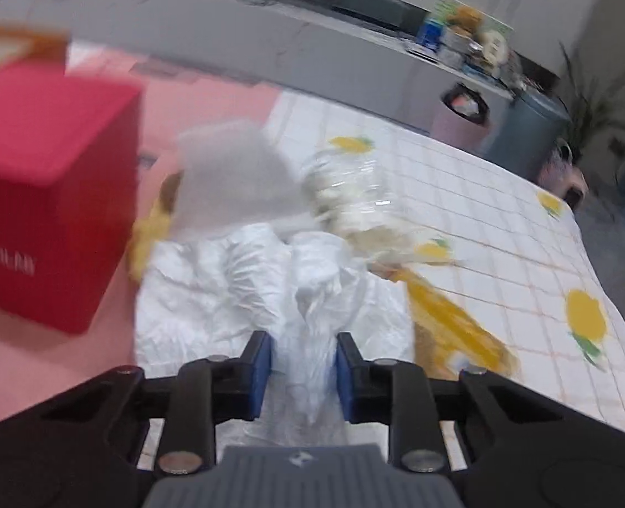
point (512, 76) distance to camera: 165.1 cm.
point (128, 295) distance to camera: 25.7 cm.
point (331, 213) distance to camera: 31.7 cm.
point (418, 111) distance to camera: 166.7 cm.
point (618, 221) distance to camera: 186.6 cm.
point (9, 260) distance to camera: 17.8 cm.
